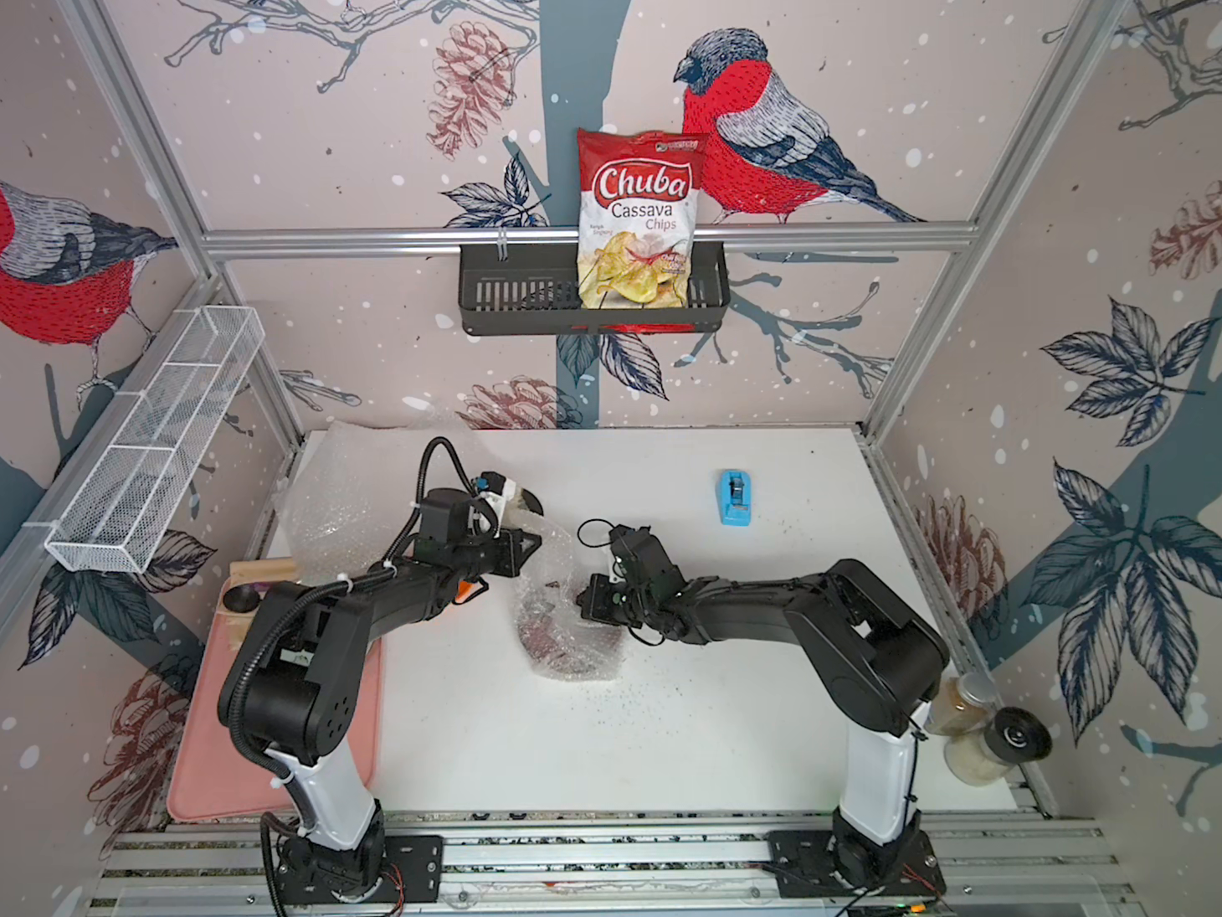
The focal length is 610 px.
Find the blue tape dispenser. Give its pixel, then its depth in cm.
(736, 492), 108.1 cm
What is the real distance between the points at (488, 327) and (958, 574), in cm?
88.5
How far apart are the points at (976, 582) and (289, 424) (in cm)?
126.8
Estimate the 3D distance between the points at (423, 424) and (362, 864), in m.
0.789
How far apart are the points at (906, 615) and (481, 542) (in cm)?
51.0
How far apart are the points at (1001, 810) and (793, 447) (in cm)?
65.0
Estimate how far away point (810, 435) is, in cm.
122.4
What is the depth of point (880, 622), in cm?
53.8
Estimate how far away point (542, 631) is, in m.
0.932
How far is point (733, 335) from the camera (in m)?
1.111
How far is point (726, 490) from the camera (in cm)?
109.7
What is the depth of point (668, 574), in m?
0.788
